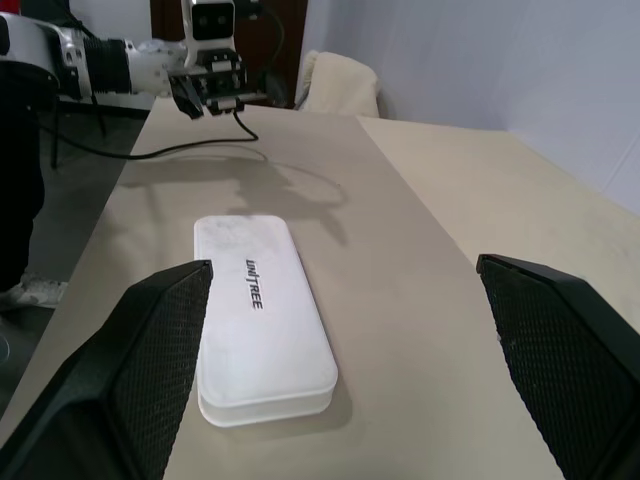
<question>The point at (326, 285) and the point at (533, 327): which is further from the camera?</question>
<answer>the point at (326, 285)</answer>
<question>Tell me which of the point at (17, 90) and the point at (618, 329) is more distant from the lens.</question>
<answer>the point at (17, 90)</answer>
<question>Distance of the point at (174, 252) from the lens in inches?</question>
<answer>15.5 in</answer>
<question>Estimate the camera's range to the point at (96, 75). Answer in inches.</question>
<answer>16.3 in</answer>
<question>Let me know the depth of the point at (241, 368). Answer in inches.</question>
<answer>10.3 in</answer>
<question>Estimate, in the real 3D scene, the distance from the point at (241, 368) to the point at (17, 90). Answer in inches.</question>
<answer>12.9 in</answer>
